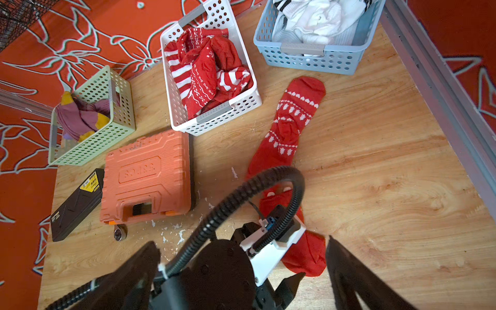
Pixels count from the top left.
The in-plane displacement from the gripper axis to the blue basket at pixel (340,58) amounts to 17.8 cm to the right and 8.7 cm up.
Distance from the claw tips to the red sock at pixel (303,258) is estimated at 27.0 cm.
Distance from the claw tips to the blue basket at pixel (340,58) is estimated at 35.8 cm.
